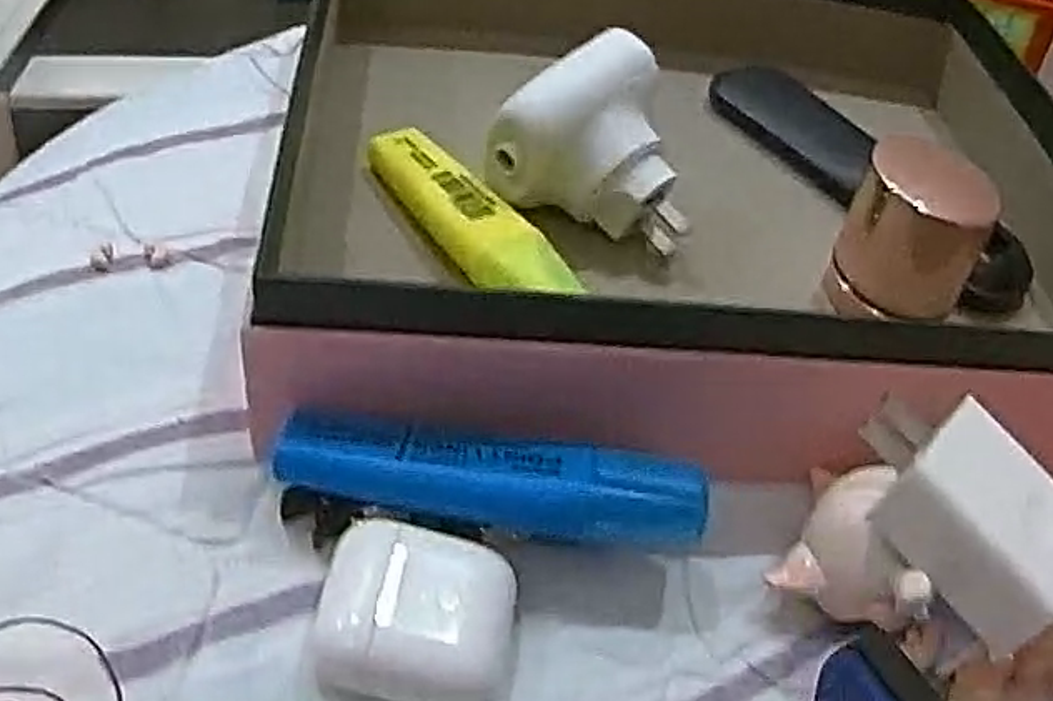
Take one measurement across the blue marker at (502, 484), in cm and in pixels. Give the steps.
Actual span ≈ 10.3 cm
Edge pixels: (274, 456), (709, 510)
Span in the image = √((709 − 274)² + (510 − 456)²) = 438 px
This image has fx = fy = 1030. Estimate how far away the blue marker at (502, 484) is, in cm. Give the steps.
Distance from the camera = focal length × actual span / span in the image = 1030 × 10.3 / 438 = 24.2 cm
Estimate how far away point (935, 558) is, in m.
0.201
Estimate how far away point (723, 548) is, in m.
0.253
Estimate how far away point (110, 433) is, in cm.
26.8
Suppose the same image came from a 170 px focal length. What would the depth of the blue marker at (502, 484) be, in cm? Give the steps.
Distance from the camera = focal length × actual span / span in the image = 170 × 10.3 / 438 = 4.0 cm
